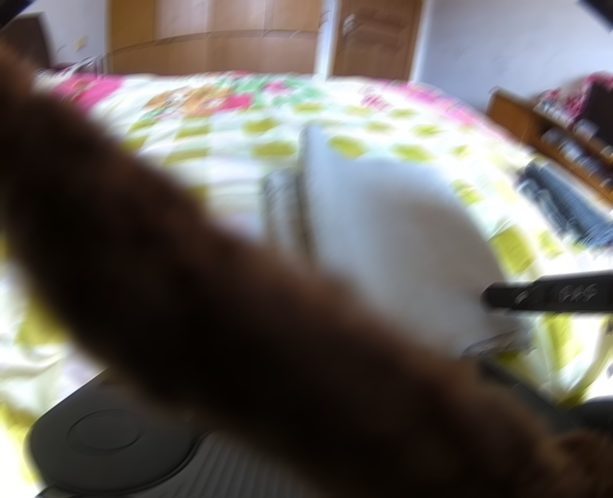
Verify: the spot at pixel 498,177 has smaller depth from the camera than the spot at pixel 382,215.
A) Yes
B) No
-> B)
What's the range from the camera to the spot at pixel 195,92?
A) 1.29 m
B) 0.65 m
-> B)
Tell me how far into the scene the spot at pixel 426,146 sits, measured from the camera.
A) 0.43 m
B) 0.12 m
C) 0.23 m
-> A)
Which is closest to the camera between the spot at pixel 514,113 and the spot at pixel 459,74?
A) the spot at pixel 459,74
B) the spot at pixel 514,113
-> B)
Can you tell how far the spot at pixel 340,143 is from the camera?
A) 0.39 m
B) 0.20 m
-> A)
